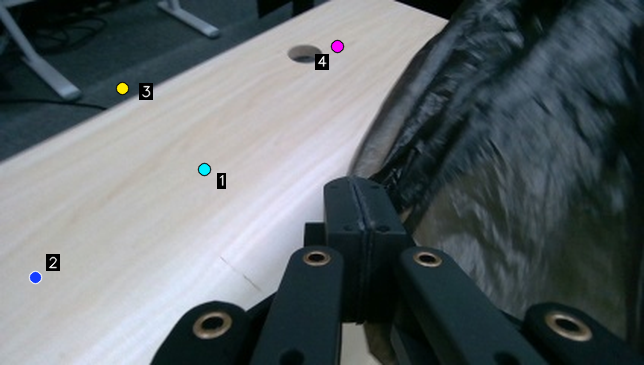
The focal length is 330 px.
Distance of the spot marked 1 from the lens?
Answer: 33.2 centimetres
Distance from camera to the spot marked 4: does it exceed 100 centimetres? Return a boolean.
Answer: false
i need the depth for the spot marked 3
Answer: 146.9 centimetres
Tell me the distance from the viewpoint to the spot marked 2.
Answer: 25.6 centimetres
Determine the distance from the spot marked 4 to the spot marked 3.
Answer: 136.1 centimetres
